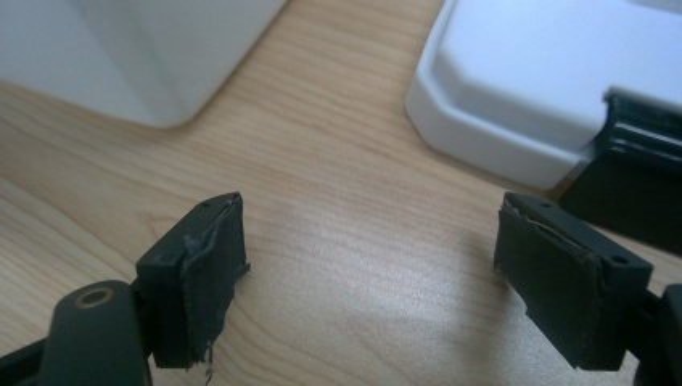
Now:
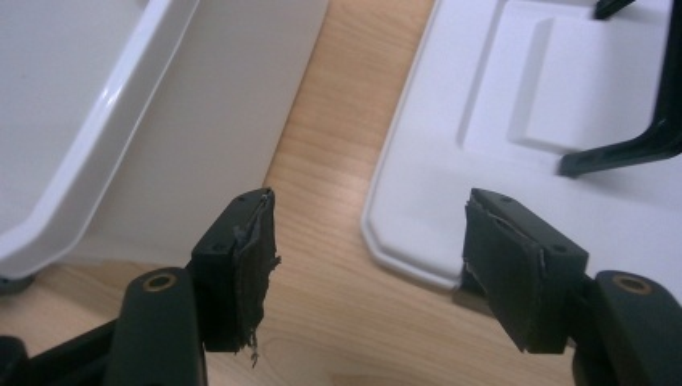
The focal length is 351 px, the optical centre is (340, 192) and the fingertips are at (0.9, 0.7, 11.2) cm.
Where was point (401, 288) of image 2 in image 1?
[469, 188]
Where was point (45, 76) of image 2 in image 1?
out of view
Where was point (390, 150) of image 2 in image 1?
out of view
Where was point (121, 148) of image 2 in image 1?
out of view
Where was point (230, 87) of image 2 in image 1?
out of view
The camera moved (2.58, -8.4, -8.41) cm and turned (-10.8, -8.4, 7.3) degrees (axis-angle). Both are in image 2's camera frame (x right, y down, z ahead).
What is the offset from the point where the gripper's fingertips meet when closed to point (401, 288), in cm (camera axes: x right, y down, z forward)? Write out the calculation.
In image 1: (469, 188)
Lens distortion: small
With the camera's turn undone = (469, 188) rotated by (10.8, 8.4, -7.3) degrees = (529, 97)
Parallax in y = 97 - 288 = -191 px
Pixels from centre = 97 - 192 = -95 px
Depth = (focal length * move down - pixels from centre * move ahead) / parallax = (351 * (-8.4) - (-95) * (-8.41)) / (-191) = (-2948.4 - 798.95) / (-191) = -3747.35 / (-191) = 19.6 cm
Right of the camera = (x - centre x) * depth / focal length = (401 - 340) * 19.6 / 351 = 3.4 cm
Down from the camera = (y - centre y) * depth / focal length = (288 - 192) * 19.6 / 351 = 5.4 cm
From the fingertips = (right, down, depth) - fingertips = (3.4, 5.4, 19.6) - (0.9, 0.7, 11.2) = (2.5, 4.7, 8.4) cm
Would the fingertips close on that exact spot? no
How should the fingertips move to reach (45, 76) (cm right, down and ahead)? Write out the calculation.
In image 1: out of view, so can't triangulate
Estimated depth ≈ 23.6 cm
Right of the camera ≈ -20.0 cm
Down from the camera ≈ -7.9 cm
From the fingertips = (right, down, depth) - fingertips = (-20.0, -7.9, 23.6) - (0.9, 0.7, 11.2) = (-20.9, -8.6, 12.4) cm
Would the fingertips close on that exact spot? no
